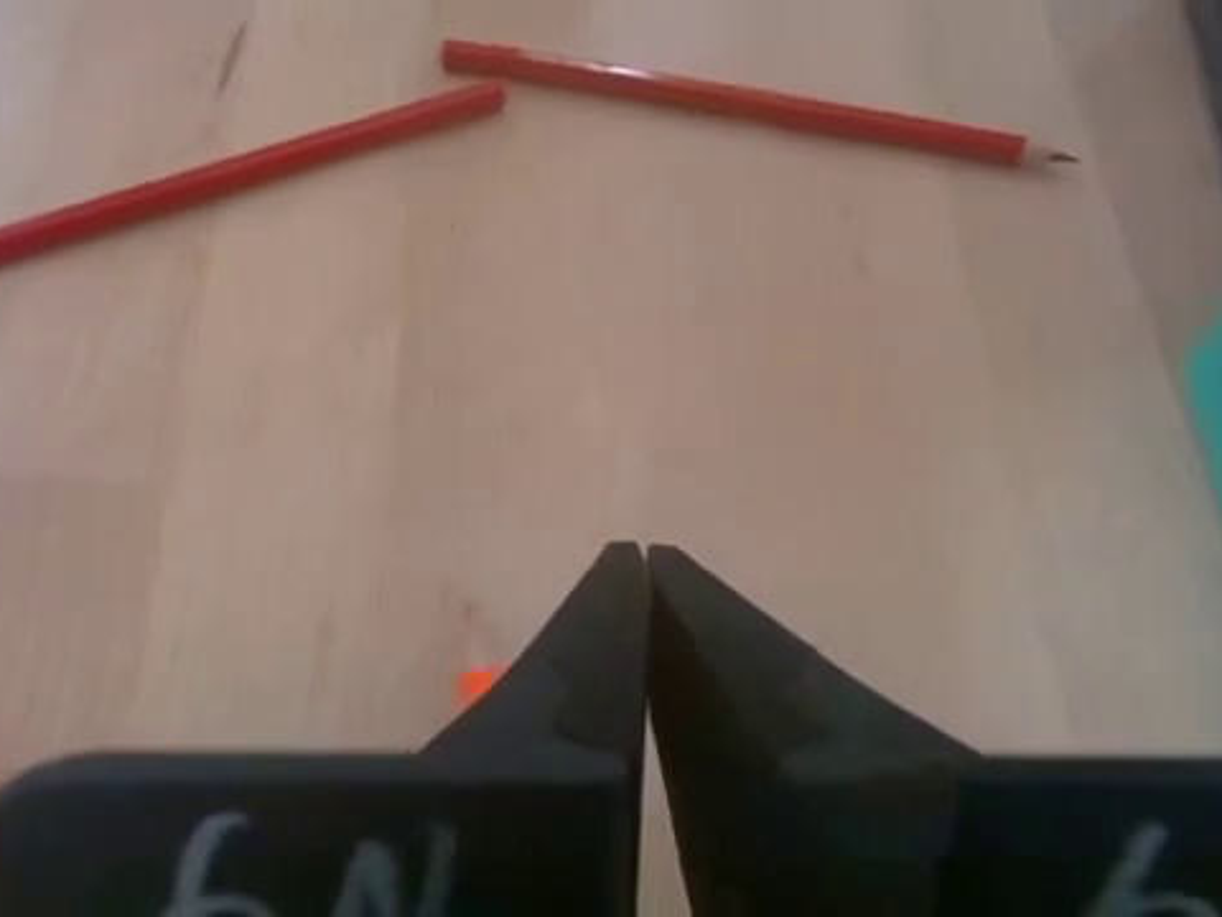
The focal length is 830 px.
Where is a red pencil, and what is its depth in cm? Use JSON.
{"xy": [813, 115], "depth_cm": 22.5}
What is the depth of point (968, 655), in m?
0.174
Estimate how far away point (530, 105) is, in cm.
22.5
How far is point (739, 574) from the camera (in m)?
0.178
